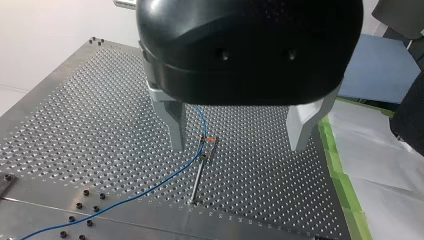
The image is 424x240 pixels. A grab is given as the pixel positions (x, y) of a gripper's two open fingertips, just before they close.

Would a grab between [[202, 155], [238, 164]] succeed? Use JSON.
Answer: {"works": false, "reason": "slips"}

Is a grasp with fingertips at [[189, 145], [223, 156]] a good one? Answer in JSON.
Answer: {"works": true}

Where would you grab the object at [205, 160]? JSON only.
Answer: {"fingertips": [[192, 145], [219, 156]]}

